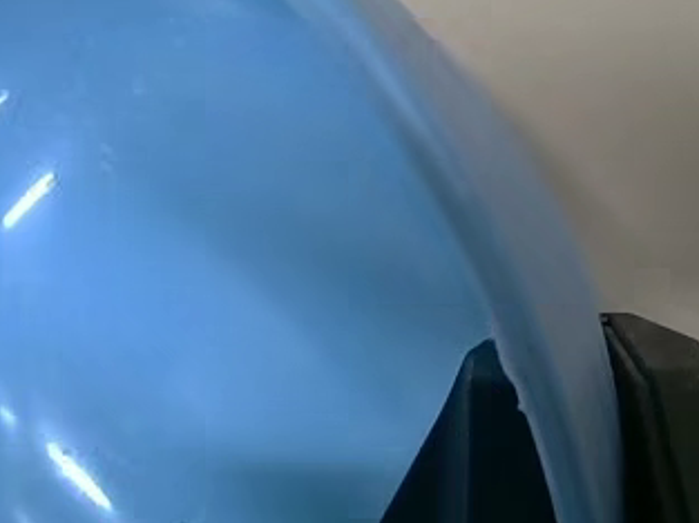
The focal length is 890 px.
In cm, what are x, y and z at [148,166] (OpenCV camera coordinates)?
(-2.9, -1.4, 13.8)

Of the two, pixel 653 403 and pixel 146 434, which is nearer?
pixel 653 403

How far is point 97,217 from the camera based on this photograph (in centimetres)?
14.5

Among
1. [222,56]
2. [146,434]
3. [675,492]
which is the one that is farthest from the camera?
[146,434]

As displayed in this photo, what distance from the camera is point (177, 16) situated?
0.12 metres

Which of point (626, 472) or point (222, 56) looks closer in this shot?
point (626, 472)

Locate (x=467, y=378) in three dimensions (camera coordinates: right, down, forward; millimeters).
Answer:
(10, 10, 74)

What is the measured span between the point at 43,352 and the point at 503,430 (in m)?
0.11

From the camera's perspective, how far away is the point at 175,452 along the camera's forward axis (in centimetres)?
14.7

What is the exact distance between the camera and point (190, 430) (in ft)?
0.48

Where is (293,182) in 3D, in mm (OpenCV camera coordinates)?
(-7, -11, 124)

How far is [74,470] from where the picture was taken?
0.509 feet

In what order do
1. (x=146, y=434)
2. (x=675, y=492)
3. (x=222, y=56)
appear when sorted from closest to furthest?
(x=675, y=492) < (x=222, y=56) < (x=146, y=434)

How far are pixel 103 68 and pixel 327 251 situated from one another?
1.62 inches

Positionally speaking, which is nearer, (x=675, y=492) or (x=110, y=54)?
(x=675, y=492)

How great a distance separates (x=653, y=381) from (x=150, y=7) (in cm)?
8.3

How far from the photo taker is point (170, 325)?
0.14 m

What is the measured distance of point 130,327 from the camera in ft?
0.48

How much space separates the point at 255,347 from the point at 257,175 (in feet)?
0.09

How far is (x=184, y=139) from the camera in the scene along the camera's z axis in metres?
0.13

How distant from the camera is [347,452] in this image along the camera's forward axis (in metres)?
0.13

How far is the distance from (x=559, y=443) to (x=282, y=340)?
0.251 feet

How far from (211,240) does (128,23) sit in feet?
0.11
